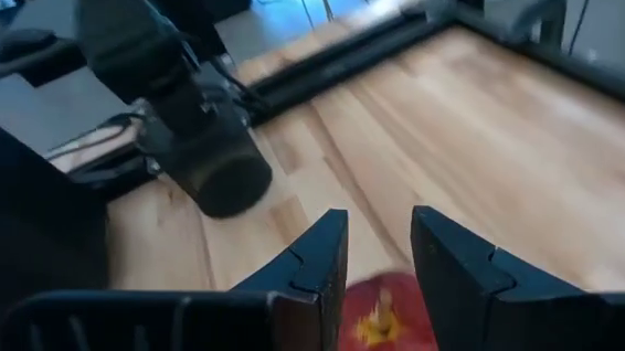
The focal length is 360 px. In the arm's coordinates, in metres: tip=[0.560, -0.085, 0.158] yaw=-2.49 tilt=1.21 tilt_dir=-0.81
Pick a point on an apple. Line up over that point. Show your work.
Apple: at (380, 312)
Going straight down, the gripper lands at: (420, 323)
Gap right in the picture ≈ -0.018 m
Gap up in the picture ≈ 0.006 m
Picture right, in the arm's axes = (cos(yaw), sin(yaw)) = (cos(-2.49), sin(-2.49)) = (-0.795, -0.606)
Picture up, in the arm's axes = (-sin(yaw), cos(yaw)) = (0.606, -0.795)
Move = gap right · picture right + gap up · picture up = -0.018 · (-0.795, -0.606) + 0.006 · (0.606, -0.795) = (0.018, 0.006) m
Goal = tip + move = (0.560, -0.085) + (0.018, 0.006) = (0.578, -0.079) m
Length of the move = √(0.018² + 0.006²) = 0.019 m
Lined up before the move (within 0.02 m)? 0.019 < 0.02, so yes
